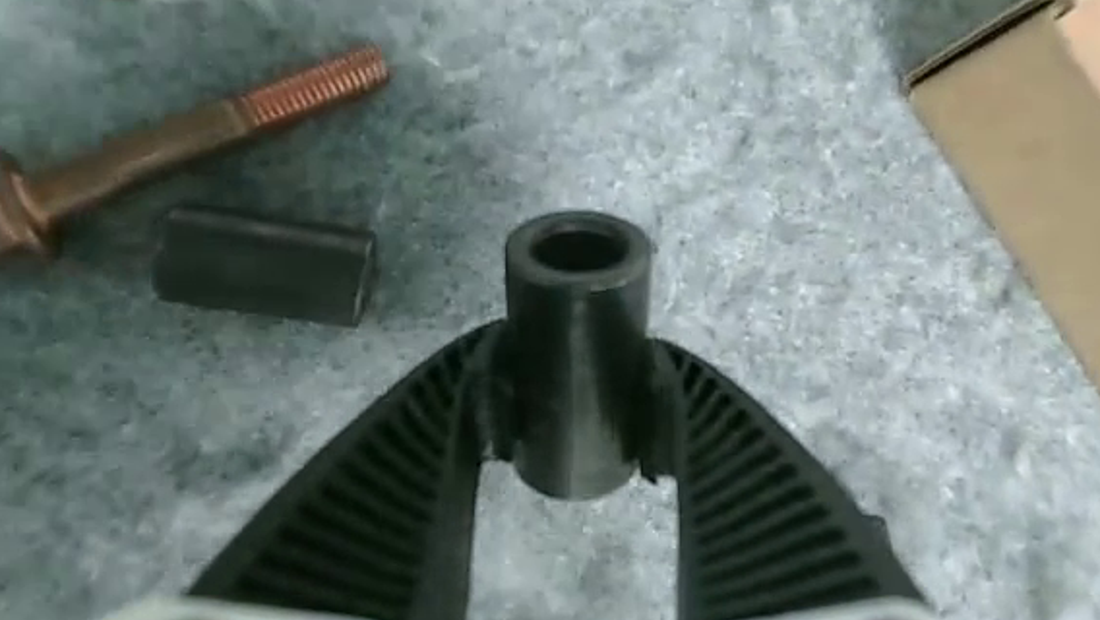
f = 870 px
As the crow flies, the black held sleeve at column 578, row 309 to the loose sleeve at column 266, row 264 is 70 mm.
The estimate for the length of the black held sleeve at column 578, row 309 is 39 mm.
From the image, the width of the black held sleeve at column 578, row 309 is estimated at 21 mm.
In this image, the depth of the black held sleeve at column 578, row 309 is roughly 107 mm.
